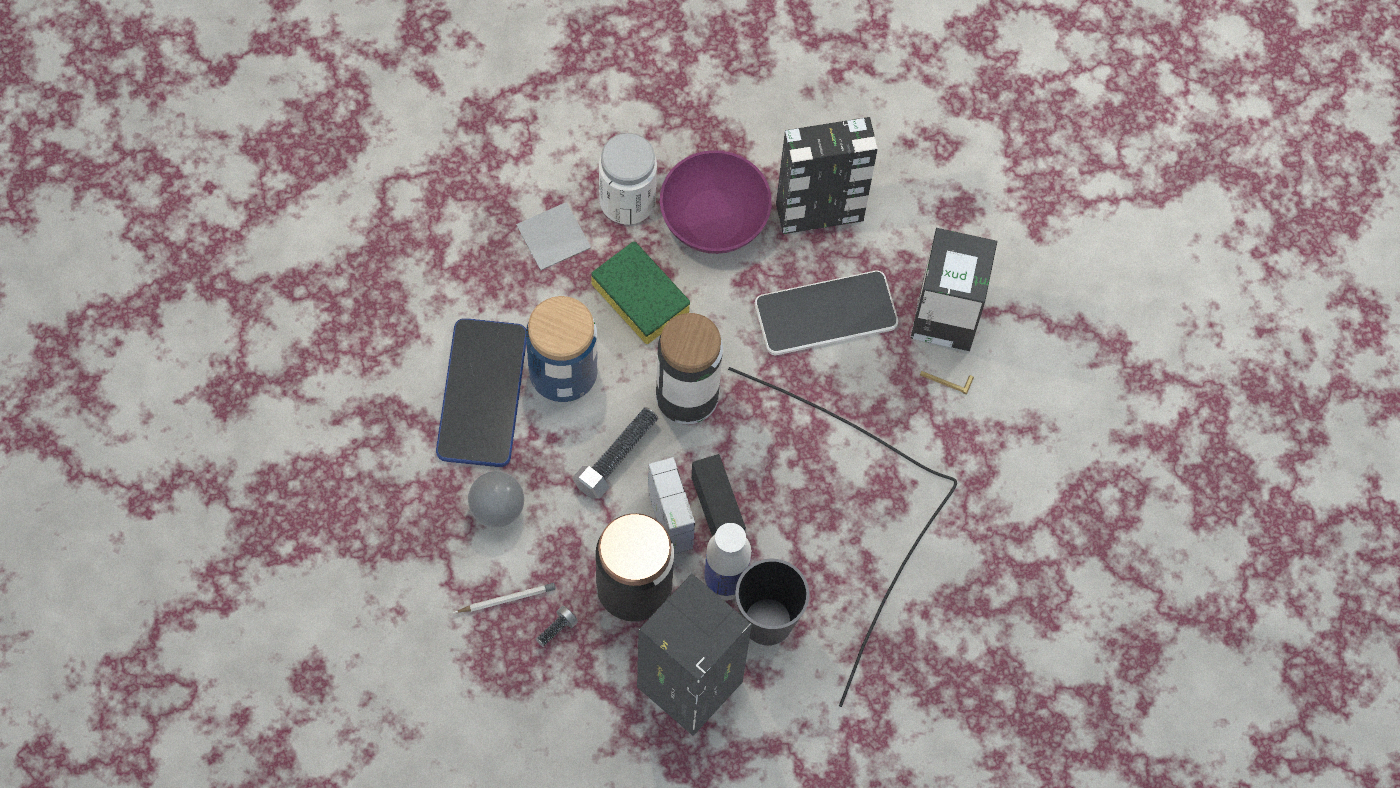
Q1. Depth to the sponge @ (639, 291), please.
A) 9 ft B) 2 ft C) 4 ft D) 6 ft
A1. A

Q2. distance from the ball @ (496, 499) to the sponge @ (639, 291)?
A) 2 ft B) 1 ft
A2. B

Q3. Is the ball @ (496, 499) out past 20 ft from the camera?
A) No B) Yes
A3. A

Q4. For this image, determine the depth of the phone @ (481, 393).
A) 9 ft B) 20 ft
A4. A

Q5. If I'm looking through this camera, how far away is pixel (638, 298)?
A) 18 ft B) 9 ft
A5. B

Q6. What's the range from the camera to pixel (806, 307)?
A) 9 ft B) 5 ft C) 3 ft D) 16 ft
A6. A

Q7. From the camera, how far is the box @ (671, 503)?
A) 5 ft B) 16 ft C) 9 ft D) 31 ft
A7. C

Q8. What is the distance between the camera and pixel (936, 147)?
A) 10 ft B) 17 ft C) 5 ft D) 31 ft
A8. A

